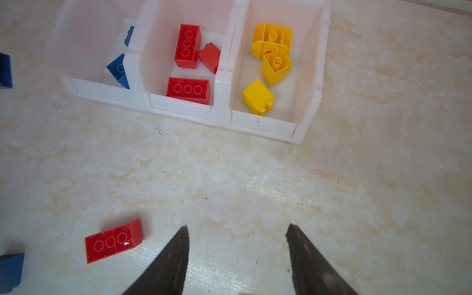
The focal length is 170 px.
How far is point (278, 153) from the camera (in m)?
0.27
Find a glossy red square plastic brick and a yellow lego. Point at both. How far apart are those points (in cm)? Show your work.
Glossy red square plastic brick: pixel (185, 57), depth ≈ 27.2 cm
Yellow lego: pixel (272, 36), depth ≈ 26.0 cm
Offset across the image ≈ 14.3 cm
Depth offset = 27.2 - 26.0 = 1.2 cm
Total distance = √(offset across the image² + depth offset²) = √(14.3² + 1.2²) = 14.4 cm
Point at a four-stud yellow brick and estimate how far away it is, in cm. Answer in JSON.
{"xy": [277, 64], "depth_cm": 25.5}
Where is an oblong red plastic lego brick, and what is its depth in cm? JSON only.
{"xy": [107, 243], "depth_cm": 22.4}
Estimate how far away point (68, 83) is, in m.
0.25
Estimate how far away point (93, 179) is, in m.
0.26
